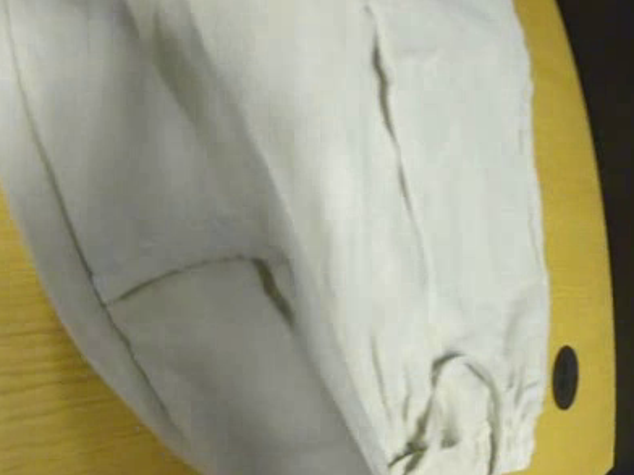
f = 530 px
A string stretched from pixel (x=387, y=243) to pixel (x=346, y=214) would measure 31mm.
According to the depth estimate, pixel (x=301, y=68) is 230mm from the camera.
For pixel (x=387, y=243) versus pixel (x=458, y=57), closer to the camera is pixel (x=387, y=243).
